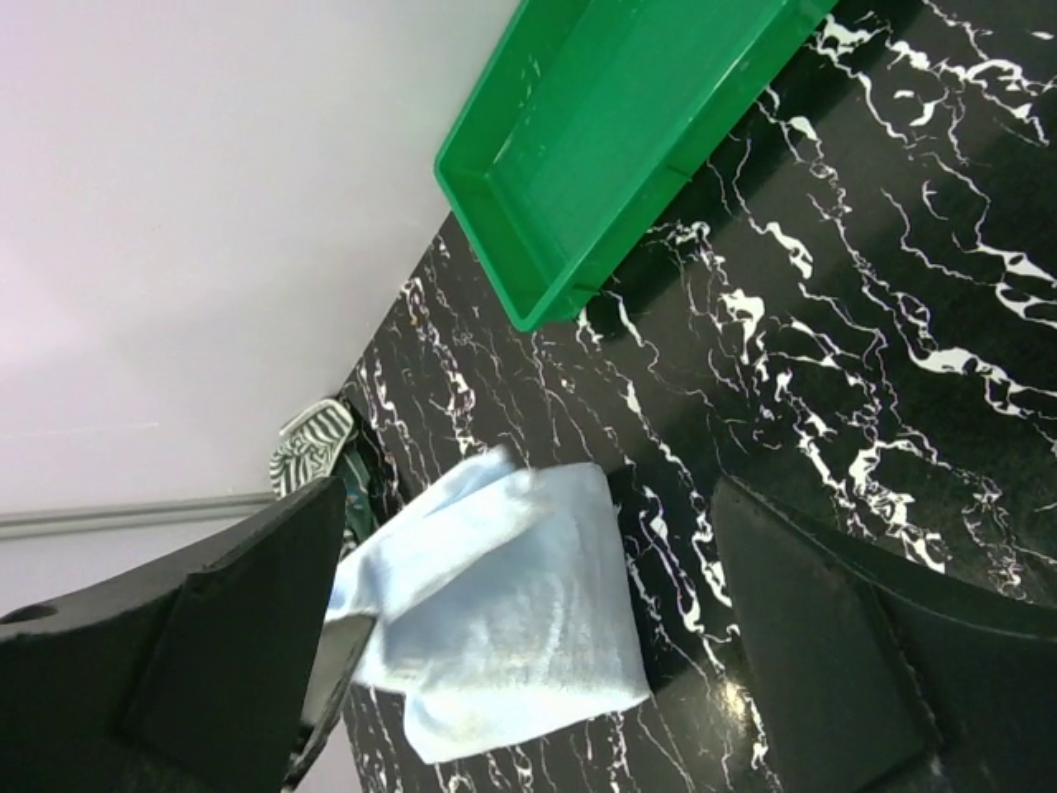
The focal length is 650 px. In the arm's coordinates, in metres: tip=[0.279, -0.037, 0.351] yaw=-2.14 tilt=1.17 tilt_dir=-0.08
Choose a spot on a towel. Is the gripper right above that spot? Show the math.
Towel: pixel (492, 585)
Where the gripper would land: (964, 465)
Offset right in the picture ≈ -0.240 m
Offset up in the picture ≈ -0.079 m
Picture right, in the arm's axes = (cos(yaw), sin(yaw)) = (cos(-2.14), sin(-2.14)) = (-0.539, -0.842)
Picture up, in the arm's axes = (-sin(yaw), cos(yaw)) = (0.842, -0.539)
Move = offset right × picture right + offset up × picture up = -0.240 × (-0.539, -0.842) + (-0.079) × (0.842, -0.539) = (0.063, 0.245) m
New position = tip + move = (0.279, -0.037) + (0.063, 0.245) = (0.342, 0.208) m
Distance to move = √(0.063² + 0.245²) = 0.253 m
Lined up (within 0.02 m)? 0.253 ≥ 0.02, so no
